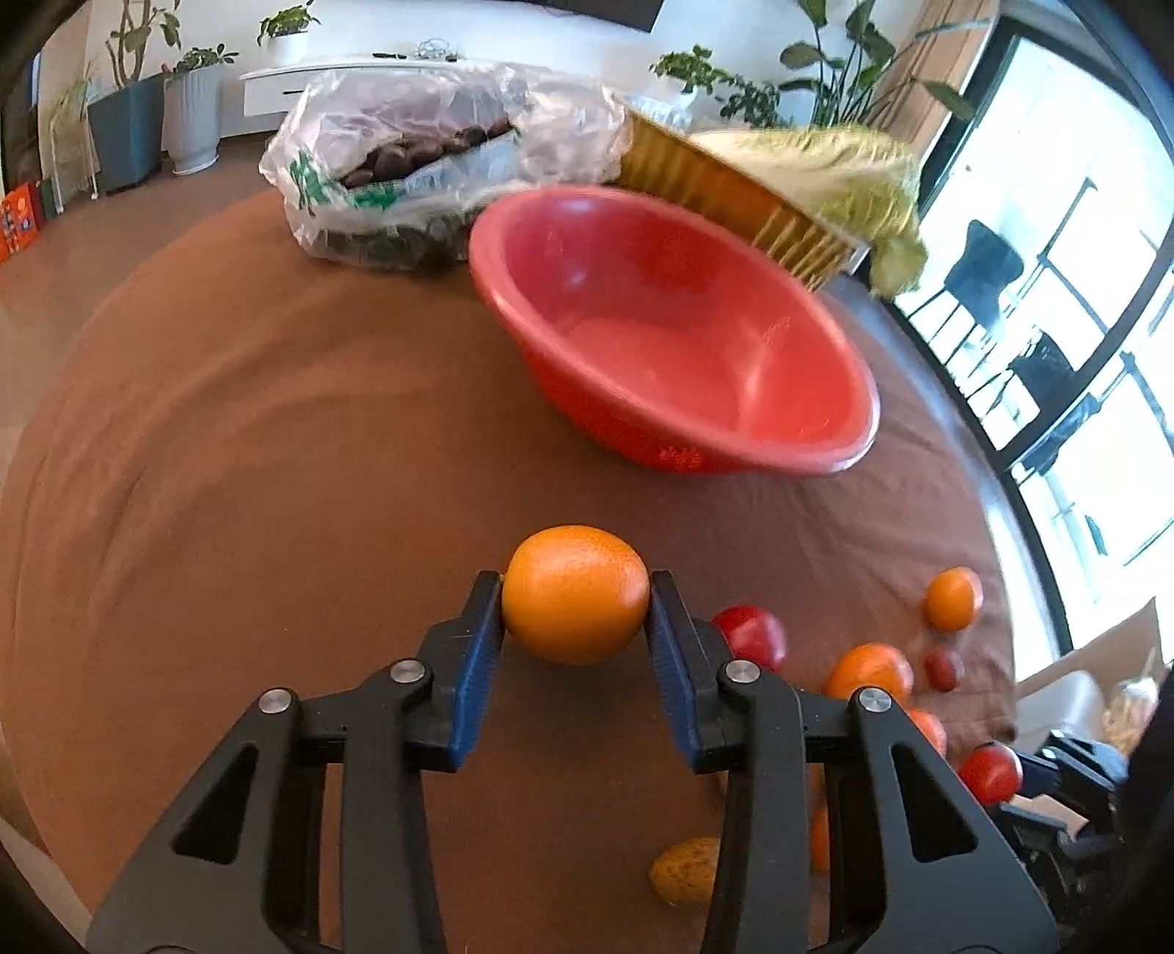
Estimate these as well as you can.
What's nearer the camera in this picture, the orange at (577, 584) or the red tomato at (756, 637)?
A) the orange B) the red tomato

A

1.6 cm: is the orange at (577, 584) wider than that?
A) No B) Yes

B

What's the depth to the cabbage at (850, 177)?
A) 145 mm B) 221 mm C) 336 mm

B

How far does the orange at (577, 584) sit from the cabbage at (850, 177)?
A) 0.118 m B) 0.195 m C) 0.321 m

C

